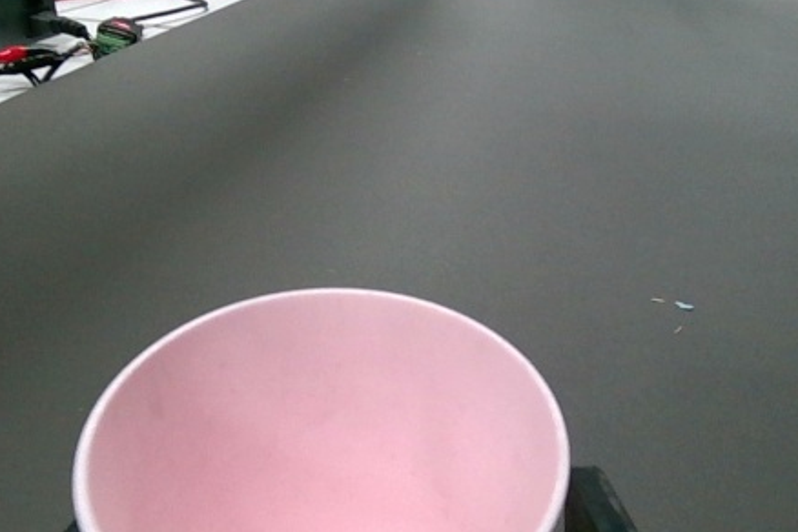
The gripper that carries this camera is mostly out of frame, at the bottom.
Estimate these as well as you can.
Question: Give the distance from the end effector fingertips to the cup seen at 323,474. In cm, please. Just the number.
Answer: 1.8

